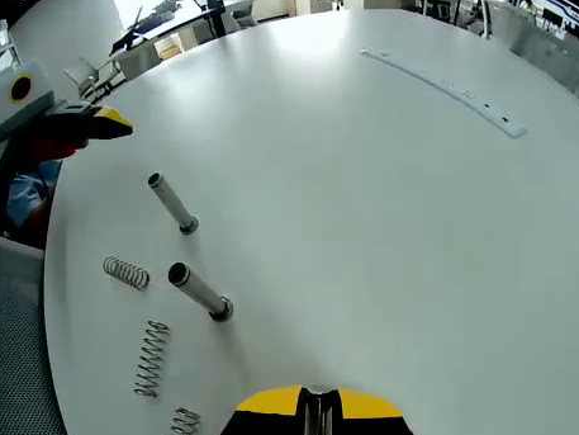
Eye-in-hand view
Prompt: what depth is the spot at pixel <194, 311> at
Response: 16.7 centimeters

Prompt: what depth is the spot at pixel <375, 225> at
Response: 18.7 centimeters

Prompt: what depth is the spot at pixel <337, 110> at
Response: 28.3 centimeters

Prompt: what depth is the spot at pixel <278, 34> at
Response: 53.3 centimeters

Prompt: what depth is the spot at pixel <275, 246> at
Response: 18.8 centimeters

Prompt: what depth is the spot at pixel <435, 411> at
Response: 10.6 centimeters

